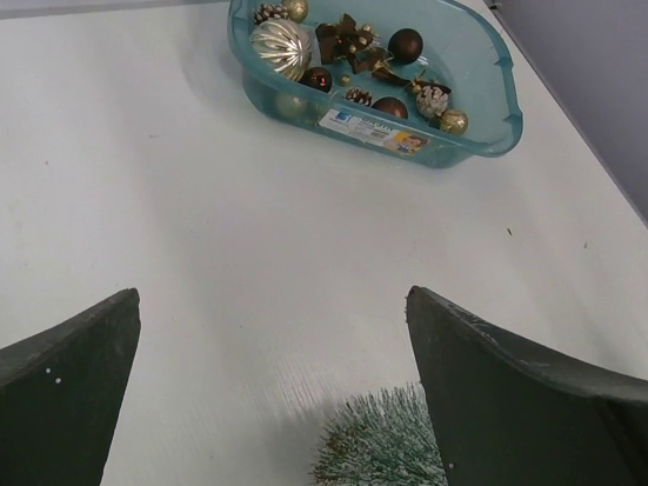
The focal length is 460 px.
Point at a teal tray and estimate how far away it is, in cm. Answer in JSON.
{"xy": [466, 54], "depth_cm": 64.3}
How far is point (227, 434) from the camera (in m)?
0.40
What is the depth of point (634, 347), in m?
0.59
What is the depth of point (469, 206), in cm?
59.9
